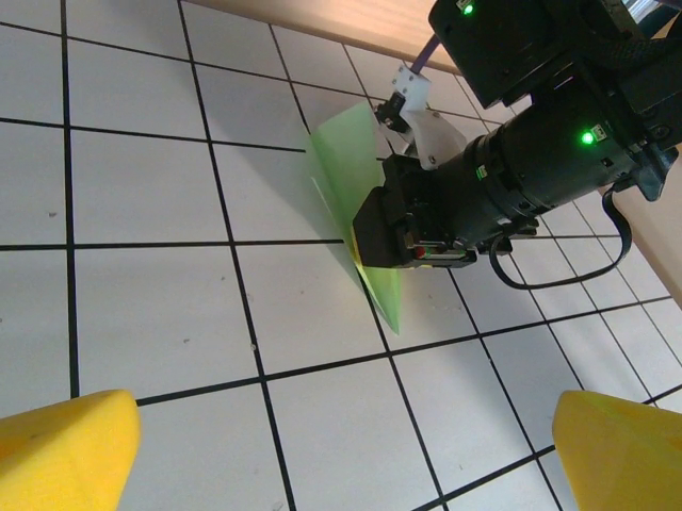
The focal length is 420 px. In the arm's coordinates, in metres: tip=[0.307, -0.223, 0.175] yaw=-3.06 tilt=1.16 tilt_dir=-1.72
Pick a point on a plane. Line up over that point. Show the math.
Plane: at (357, 192)
Going straight down, the gripper lands at: (194, 500)
Error right in the image ≈ 0.084 m
Error up in the image ≈ 0.233 m
Image right, in the arm's axes = (cos(yaw), sin(yaw)) = (cos(-3.06), sin(-3.06)) = (-0.997, -0.082)
Image up, in the arm's axes = (-sin(yaw), cos(yaw)) = (0.082, -0.997)
Move = error right · image right + error up · image up = 0.084 · (-0.997, -0.082) + 0.233 · (0.082, -0.997) = (-0.065, -0.239) m
New position = tip + move = (0.307, -0.223) + (-0.065, -0.239) = (0.242, -0.462) m
Distance to move = √((-0.065)² + (-0.239)²) = 0.248 m
Lined up before the move (within 0.02 m)? 0.248 ≥ 0.02, so no
